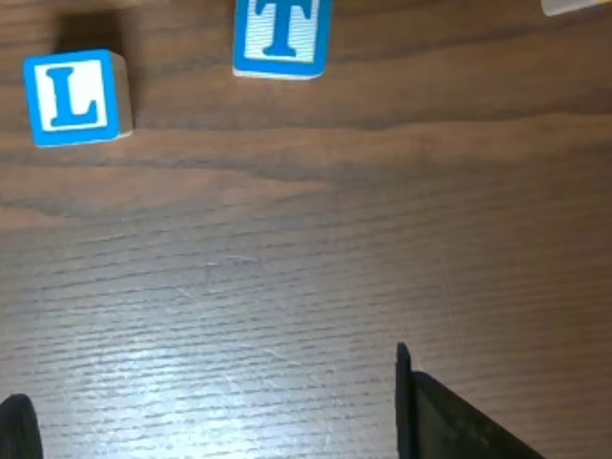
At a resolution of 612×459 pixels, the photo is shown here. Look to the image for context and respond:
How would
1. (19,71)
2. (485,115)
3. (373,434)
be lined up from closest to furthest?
1. (19,71)
2. (485,115)
3. (373,434)

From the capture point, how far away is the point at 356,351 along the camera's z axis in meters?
0.25

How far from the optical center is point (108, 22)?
0.695ft

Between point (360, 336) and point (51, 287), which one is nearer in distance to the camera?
point (51, 287)

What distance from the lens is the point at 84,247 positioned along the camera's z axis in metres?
0.23

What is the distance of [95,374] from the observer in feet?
0.79

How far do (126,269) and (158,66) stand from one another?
0.268 feet

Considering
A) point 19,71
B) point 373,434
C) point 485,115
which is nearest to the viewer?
point 19,71

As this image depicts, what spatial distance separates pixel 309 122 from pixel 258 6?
5.3 cm

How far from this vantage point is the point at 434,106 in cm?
23.5

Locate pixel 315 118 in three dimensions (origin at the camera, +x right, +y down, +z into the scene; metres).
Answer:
(0.003, -0.043, 0.230)

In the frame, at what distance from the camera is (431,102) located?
0.768 ft

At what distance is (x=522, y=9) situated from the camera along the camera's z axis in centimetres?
23.2

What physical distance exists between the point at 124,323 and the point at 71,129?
87mm

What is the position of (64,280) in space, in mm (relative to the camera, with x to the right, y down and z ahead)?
(-99, 21, 229)

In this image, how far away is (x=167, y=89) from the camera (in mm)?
220

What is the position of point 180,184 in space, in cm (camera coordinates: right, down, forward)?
(-5.0, -1.8, 22.8)

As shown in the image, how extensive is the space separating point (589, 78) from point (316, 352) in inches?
5.82

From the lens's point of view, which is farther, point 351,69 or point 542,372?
point 542,372

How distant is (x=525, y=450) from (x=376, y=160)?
171mm

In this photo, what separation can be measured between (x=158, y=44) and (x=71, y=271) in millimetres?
97

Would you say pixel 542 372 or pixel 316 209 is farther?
pixel 542 372

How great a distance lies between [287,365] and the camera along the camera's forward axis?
24.9cm
